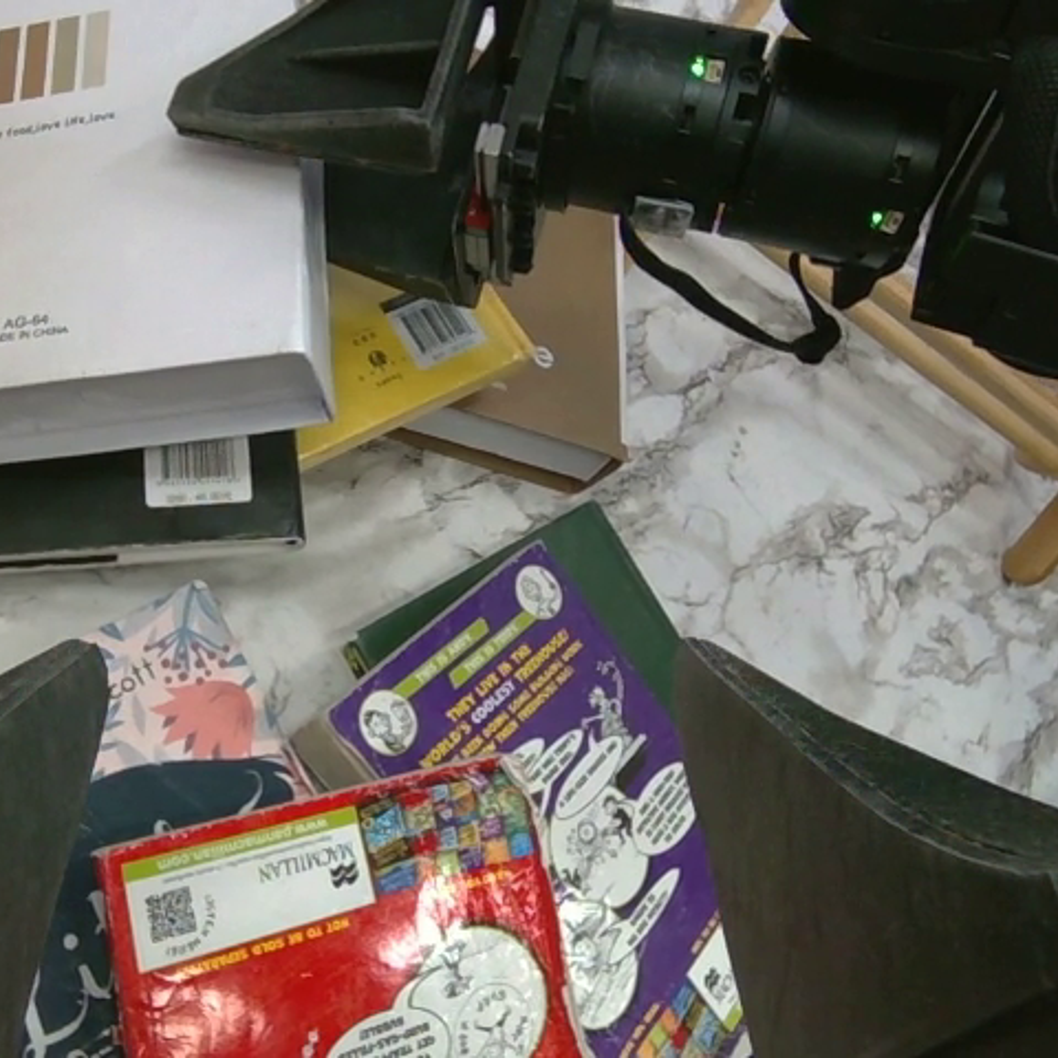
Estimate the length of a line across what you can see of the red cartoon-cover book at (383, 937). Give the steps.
Actual size ≈ 12.7 cm
Opposite edges: (120, 990), (554, 903)
Size in the image = sqrt((554 - 120)^2 + (990 - 903)^2) = 443 px
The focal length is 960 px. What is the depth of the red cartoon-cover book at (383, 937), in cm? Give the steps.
Distance = focal length * actual size / size in the image = 960 * 12.7 / 443 = 27.5 cm
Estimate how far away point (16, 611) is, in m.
0.331
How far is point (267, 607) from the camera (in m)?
0.376
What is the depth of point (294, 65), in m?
0.262
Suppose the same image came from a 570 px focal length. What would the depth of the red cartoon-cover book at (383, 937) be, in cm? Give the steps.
Distance = focal length * actual size / size in the image = 570 * 12.7 / 443 = 16.3 cm
